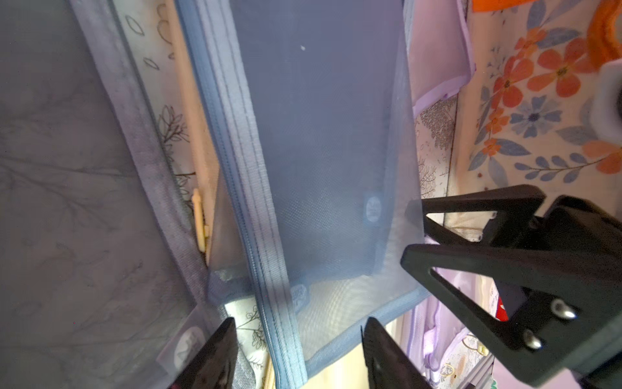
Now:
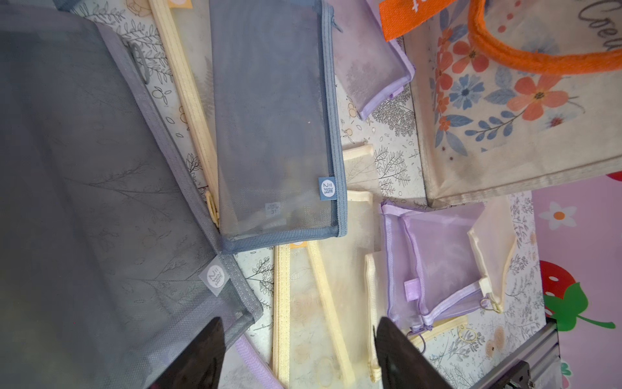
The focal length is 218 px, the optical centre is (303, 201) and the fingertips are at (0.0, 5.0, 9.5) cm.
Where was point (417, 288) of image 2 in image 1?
[433, 340]
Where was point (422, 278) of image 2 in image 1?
[439, 327]
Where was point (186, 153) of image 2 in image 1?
[160, 104]
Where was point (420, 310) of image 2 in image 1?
[430, 363]
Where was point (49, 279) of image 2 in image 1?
out of view
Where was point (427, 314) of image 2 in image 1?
[437, 370]
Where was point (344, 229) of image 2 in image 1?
[381, 269]
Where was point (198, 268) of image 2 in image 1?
[157, 320]
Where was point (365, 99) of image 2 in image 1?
[419, 91]
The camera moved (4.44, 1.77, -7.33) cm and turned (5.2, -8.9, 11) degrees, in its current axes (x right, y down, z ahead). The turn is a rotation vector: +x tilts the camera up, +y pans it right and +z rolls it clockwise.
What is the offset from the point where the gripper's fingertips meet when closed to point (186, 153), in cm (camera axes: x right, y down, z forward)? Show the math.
Same point in image 1: (160, 104)
Lens distortion: small
Without the rotation = (160, 104) rotated by (-5.2, 8.9, -11) degrees = (195, 156)
Parallax in x = 195 - 186 = 9 px, too small to triangulate
Depth ≈ 17.6 cm
Right of the camera ≈ -9.5 cm
Down from the camera ≈ -3.6 cm
Offset = (right, down, depth) - fingertips = (-9.5, -3.6, 17.6) - (0.0, 5.0, 9.5) = (-9.5, -8.6, 8.1) cm
Is that point where the fingertips would close? no
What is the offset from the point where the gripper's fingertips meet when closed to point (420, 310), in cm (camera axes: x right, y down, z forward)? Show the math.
Same point in image 1: (430, 363)
Lens distortion: small
Without the rotation = (430, 363) rotated by (-5.2, 8.9, -11) degrees = (532, 383)
Parallax in x = 532 - 420 = 112 px
Pixels from centre = 532 - 303 = 229 px
Depth = (focal length · move right - pixels from centre · move ahead) / parallax = (218 · 4.44 - 229 · (-7.33)) / 112 = (967.92 - (-1678.57)) / 112 = 2646.49 / 112 = 23.6 cm
Right of the camera ≈ 12.7 cm
Down from the camera ≈ 11.1 cm
Offset = (right, down, depth) - fingertips = (12.7, 11.1, 23.6) - (0.0, 5.0, 9.5) = (12.7, 6.1, 14.1) cm
Is that point where the fingertips would close? no
